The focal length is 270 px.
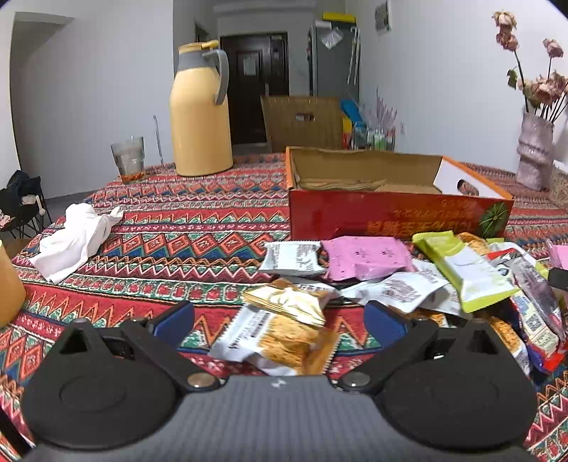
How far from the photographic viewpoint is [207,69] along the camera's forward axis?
0.470 m

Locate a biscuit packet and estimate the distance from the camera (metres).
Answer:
(277, 341), 0.155 metres

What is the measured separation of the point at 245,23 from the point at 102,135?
3068 millimetres

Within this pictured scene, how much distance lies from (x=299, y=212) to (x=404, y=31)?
2.055 m

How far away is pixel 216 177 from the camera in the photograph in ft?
1.787

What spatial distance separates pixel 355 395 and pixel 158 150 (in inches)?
115.78

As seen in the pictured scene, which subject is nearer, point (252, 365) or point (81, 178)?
point (252, 365)

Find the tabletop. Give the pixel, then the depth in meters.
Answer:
(178, 235), 0.336 meters

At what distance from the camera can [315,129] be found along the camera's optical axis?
1.149 meters

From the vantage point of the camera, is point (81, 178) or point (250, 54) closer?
point (81, 178)

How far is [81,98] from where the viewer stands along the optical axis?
208.5cm

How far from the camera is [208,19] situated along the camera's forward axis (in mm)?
2933

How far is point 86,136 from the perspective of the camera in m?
2.321

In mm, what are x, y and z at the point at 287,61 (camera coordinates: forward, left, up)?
(3873, -122, 3033)

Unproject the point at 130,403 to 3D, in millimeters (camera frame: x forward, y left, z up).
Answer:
(44, 33, -37)

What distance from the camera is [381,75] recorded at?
6.425 feet

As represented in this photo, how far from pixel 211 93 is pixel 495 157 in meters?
1.148

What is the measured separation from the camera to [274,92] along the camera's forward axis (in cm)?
419.3
